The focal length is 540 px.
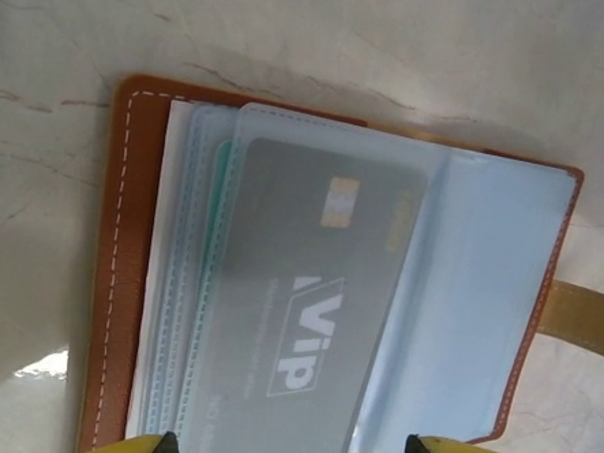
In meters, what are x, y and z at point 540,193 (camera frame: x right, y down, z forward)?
(0.072, -0.010, 0.163)

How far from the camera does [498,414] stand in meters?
0.19

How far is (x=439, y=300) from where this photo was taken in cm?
15.2

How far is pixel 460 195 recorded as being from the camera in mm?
143

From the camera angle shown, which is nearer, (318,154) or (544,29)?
(318,154)

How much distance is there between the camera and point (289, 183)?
111 millimetres

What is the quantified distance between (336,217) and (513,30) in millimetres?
79

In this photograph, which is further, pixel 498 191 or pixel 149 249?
pixel 498 191

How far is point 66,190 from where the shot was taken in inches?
3.79

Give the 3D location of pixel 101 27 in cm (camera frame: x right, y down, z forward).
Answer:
(-3.4, -3.4, 9.2)

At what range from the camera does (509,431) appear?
0.750ft

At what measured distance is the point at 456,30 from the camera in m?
0.14

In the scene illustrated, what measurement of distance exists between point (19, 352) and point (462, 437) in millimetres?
146

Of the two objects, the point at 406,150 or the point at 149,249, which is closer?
the point at 149,249

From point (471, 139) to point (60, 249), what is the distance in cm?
11.4

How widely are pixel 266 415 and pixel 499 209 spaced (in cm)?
8.7

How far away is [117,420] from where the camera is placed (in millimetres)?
108

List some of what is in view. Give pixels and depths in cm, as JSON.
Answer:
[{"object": "grey credit card", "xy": [296, 328], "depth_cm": 12.4}]
